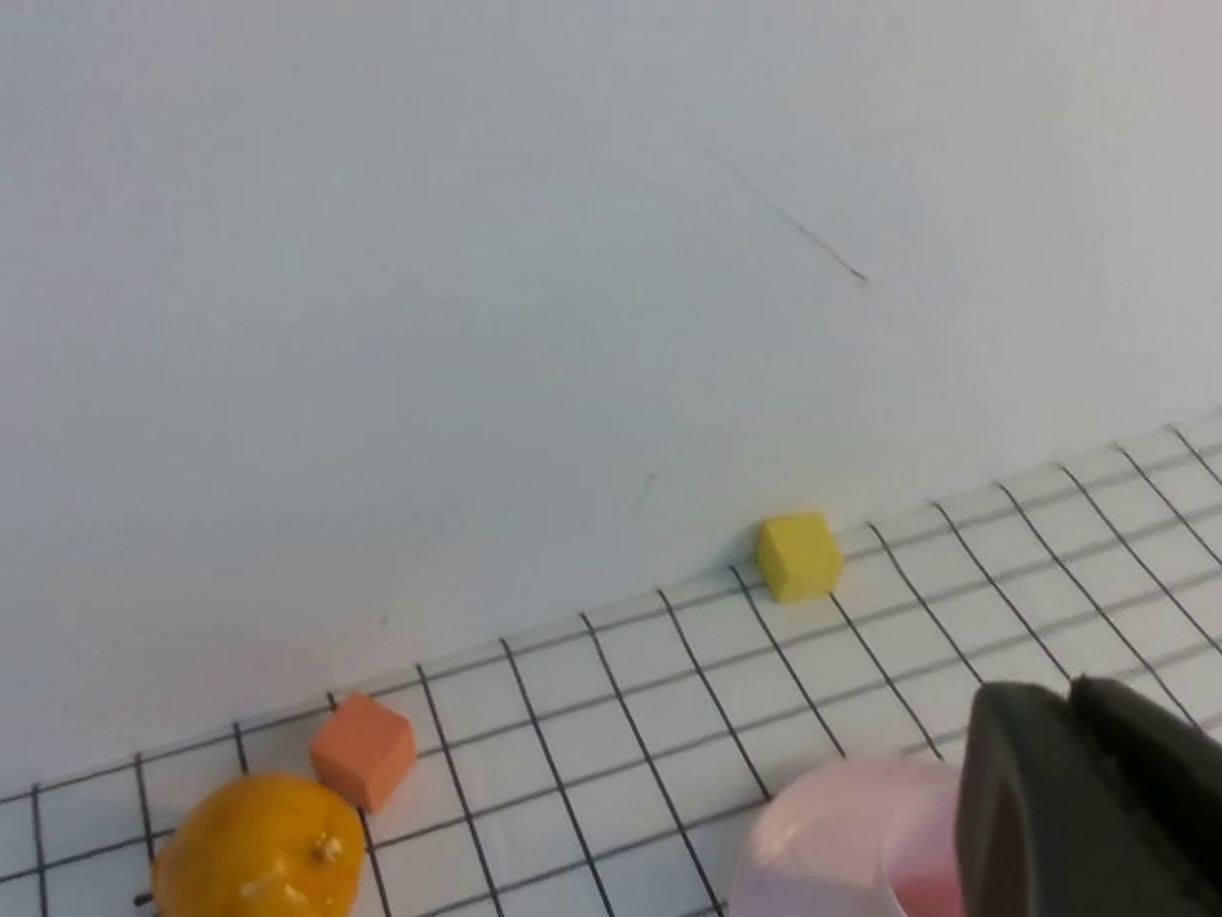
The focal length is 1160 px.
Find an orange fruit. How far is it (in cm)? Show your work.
Location: (258, 870)
Endpoints: (165, 844), (365, 844)
Size in pixels = 365 - 165 = 200 px
Actual size: about 8.5 cm
Distance = focal length * actual size / size in pixels = 1160 * 8.5 / 200 = 49.3 cm
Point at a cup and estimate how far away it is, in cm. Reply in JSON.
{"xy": [842, 851], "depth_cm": 57.1}
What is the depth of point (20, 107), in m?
0.348
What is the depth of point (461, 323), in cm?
47.7
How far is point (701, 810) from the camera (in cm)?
59.2
